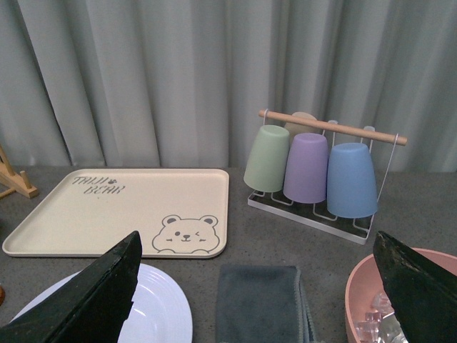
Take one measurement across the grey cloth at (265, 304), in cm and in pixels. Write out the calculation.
True span: about 11.8 cm
Endpoints: (216, 304), (306, 304)
Span in pixels = 306 - 216 = 90 px
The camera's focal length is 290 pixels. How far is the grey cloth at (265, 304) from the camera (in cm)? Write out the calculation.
Depth = focal length * true span / span in pixels = 290 * 11.8 / 90 = 38.0 cm
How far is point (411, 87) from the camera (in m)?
0.608
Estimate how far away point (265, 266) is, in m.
0.443
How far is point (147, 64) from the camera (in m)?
0.599
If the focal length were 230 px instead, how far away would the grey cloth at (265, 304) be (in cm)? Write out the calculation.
Depth = focal length * true span / span in pixels = 230 * 11.8 / 90 = 30.2 cm
